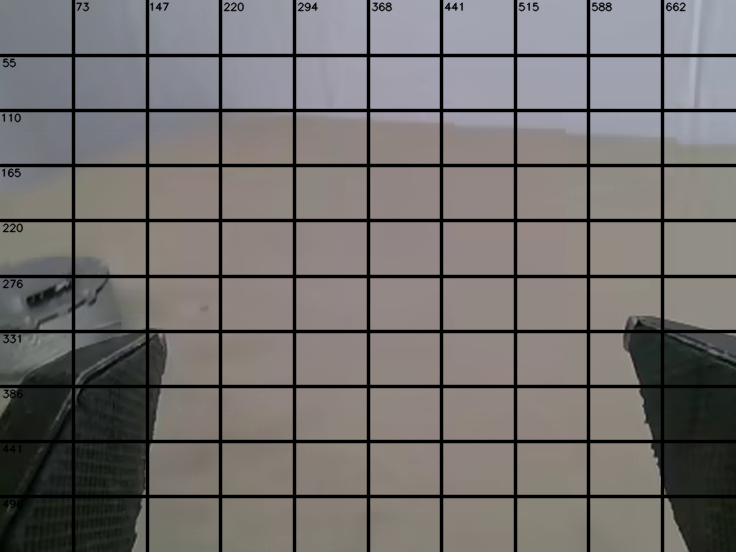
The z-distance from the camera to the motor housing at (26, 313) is 35.3cm.
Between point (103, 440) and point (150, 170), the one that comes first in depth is point (103, 440).
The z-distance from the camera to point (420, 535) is 23.0cm.
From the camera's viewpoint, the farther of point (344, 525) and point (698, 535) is point (344, 525).
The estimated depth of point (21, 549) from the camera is 5.8cm.
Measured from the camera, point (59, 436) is 6.6cm away.
